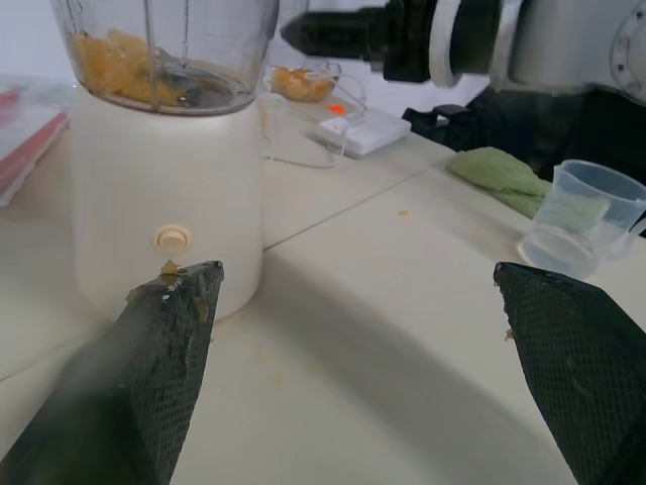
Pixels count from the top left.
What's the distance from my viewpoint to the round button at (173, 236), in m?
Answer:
The camera is 0.248 m from the round button at (173, 236).
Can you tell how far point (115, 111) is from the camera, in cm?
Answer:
The depth is 21.9 cm.
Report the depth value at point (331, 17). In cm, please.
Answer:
Depth: 24.2 cm.
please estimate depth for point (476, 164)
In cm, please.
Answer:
It's roughly 59.3 cm from the lens.
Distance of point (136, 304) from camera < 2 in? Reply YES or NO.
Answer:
NO
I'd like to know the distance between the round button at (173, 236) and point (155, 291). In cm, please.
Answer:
approx 18.6 cm
